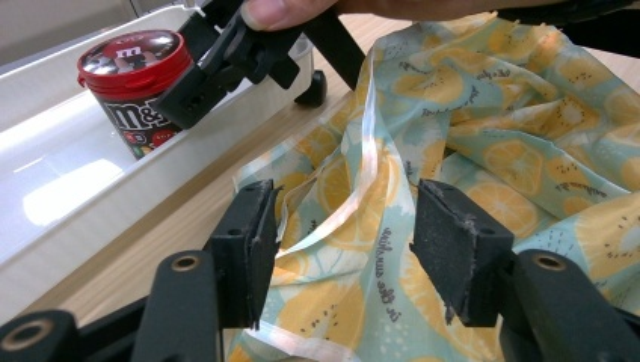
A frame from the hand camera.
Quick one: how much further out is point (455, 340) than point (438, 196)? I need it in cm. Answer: 4.4 cm
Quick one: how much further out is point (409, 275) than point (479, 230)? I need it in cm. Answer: 4.7 cm
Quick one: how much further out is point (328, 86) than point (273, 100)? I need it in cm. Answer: 10.3 cm
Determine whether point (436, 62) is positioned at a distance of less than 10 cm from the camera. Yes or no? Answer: no
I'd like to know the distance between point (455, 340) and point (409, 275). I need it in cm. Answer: 4.2 cm
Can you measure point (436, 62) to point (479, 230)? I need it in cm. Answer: 17.9 cm
